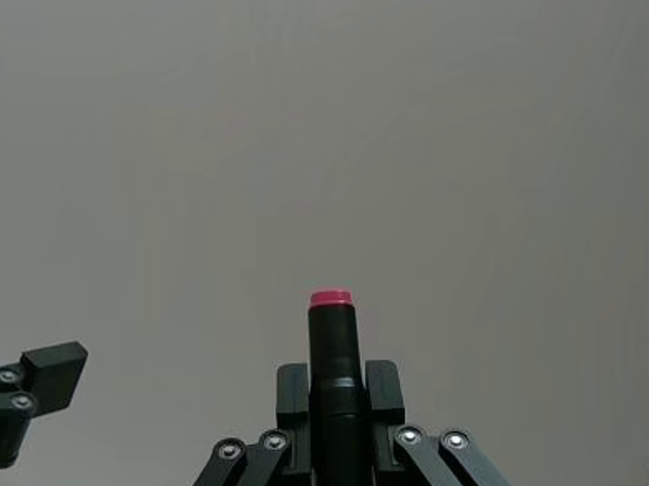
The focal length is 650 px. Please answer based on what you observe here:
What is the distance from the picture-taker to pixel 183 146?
15.41 inches

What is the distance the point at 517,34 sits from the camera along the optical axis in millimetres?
372

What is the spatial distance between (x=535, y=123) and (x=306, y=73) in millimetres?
139

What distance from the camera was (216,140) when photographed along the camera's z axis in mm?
390

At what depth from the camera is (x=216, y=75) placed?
0.383 metres

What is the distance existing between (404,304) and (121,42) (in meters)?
0.232

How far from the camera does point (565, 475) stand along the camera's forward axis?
0.426 meters

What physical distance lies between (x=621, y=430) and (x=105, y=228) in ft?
1.138

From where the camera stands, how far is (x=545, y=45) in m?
0.373

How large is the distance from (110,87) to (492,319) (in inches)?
10.70

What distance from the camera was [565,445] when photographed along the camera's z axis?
42.3 cm

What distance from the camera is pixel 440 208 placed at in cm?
39.5

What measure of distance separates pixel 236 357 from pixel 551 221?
21.3cm

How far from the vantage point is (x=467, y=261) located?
402 millimetres

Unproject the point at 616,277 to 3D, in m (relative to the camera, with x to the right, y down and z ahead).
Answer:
(0.178, 0.021, 0.399)

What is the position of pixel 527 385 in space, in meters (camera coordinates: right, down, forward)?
(0.127, 0.089, 0.416)

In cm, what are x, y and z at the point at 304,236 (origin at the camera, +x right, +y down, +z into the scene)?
(-1.2, -0.5, 40.1)

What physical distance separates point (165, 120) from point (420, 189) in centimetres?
15.9
